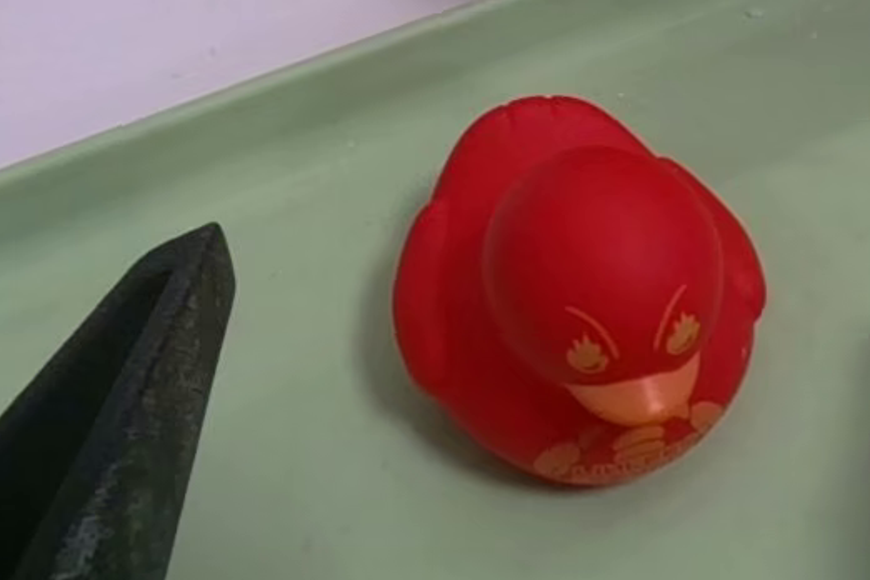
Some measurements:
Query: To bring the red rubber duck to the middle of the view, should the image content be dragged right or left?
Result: left
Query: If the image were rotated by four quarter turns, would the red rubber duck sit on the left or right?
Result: right
